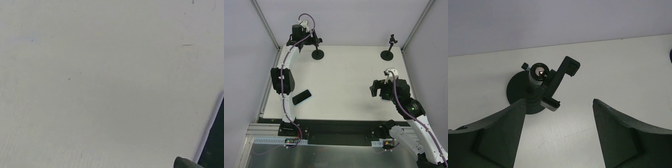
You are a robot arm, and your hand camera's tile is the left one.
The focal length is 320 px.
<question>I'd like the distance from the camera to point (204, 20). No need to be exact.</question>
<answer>44 cm.</answer>
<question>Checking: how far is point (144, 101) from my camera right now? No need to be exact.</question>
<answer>40 cm.</answer>
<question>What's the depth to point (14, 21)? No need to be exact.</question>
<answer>44 cm.</answer>
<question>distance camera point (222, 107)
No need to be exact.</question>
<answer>39 cm.</answer>
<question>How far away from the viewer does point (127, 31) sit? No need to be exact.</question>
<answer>43 cm.</answer>
